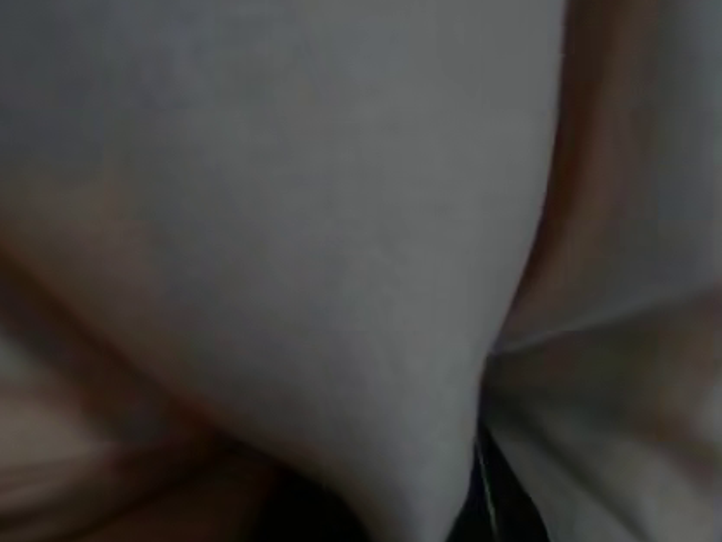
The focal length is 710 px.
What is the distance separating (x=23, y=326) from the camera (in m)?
0.066

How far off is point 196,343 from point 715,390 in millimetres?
75

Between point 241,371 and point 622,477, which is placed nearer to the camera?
point 241,371

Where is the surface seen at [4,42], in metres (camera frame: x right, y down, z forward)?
(-0.031, -0.020, 0.060)

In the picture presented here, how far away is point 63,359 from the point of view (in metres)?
0.069

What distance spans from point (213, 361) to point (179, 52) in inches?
1.09

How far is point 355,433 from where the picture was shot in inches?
2.43

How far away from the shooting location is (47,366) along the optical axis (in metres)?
0.068

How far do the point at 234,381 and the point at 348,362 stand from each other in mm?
11

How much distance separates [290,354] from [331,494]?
0.050ft

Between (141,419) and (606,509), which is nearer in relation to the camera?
(141,419)

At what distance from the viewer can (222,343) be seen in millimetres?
61

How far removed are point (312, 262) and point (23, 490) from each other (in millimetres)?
43

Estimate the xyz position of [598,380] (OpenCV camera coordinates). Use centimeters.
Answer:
(3.2, 1.5, 9.7)

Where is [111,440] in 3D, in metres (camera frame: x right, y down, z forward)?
(-0.026, 0.018, 0.072)

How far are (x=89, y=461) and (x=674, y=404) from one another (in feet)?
0.255

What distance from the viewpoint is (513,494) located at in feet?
0.214

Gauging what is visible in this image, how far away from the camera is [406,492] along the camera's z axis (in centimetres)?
6.6

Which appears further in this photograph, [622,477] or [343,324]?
[622,477]

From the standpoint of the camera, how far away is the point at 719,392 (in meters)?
0.099

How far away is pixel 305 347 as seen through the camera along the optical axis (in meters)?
0.061
